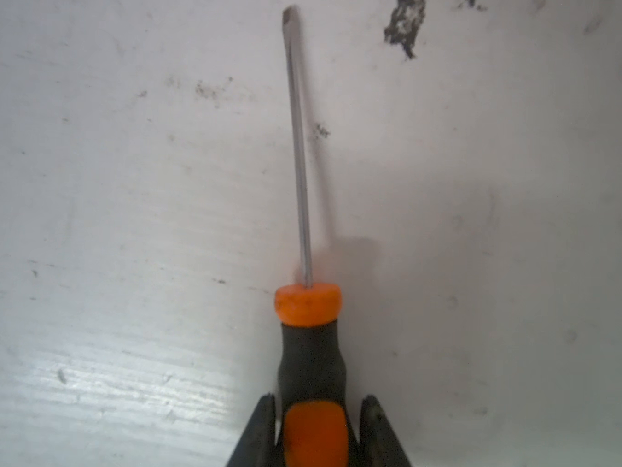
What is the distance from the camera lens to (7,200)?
0.302 ft

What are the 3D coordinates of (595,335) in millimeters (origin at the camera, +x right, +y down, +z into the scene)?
(89, 30, 95)

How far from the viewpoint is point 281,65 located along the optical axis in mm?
89

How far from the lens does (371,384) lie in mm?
97

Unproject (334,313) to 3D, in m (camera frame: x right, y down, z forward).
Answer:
(0.006, 0.019, 0.081)

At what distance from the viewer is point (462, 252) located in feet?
0.31

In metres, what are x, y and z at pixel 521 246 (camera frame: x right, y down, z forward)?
(0.064, 0.004, 0.093)

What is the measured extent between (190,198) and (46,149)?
0.04 m

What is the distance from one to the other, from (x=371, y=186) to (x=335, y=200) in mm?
11

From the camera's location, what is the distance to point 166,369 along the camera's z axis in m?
0.10

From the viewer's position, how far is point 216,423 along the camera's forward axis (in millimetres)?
98

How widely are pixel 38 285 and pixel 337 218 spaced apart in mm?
90

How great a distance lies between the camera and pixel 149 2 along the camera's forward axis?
0.09 meters

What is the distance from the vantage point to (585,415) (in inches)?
3.81

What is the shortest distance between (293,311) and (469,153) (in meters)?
0.07

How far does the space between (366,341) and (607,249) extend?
7.9 centimetres

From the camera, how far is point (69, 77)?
8.9cm

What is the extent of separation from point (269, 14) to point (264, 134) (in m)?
0.03
